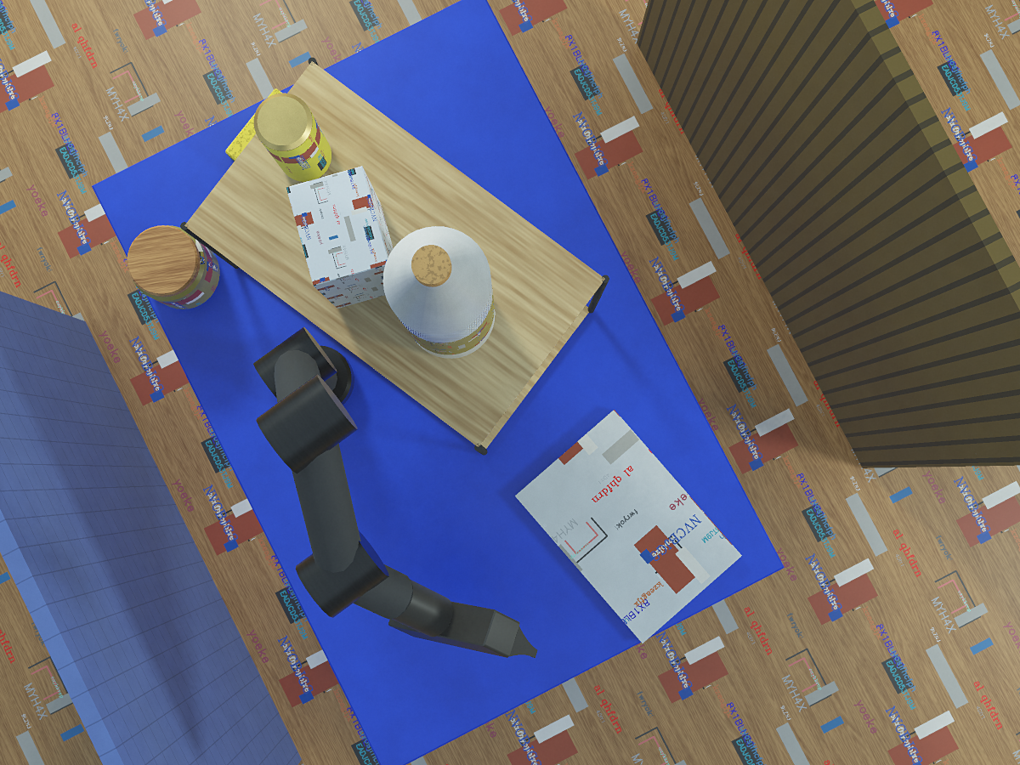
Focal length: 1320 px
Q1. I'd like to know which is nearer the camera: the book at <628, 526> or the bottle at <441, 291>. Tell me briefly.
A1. Going with the bottle.

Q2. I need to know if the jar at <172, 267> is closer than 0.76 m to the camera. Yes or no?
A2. No

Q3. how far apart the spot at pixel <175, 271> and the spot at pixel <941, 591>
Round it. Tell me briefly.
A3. It's about 1.3 m.

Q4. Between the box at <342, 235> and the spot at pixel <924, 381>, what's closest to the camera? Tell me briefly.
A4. The box at <342, 235> is in front.

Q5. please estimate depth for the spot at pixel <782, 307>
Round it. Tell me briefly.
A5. Around 2.1 m.

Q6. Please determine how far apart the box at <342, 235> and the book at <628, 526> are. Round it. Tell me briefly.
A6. My estimate is 0.6 m.

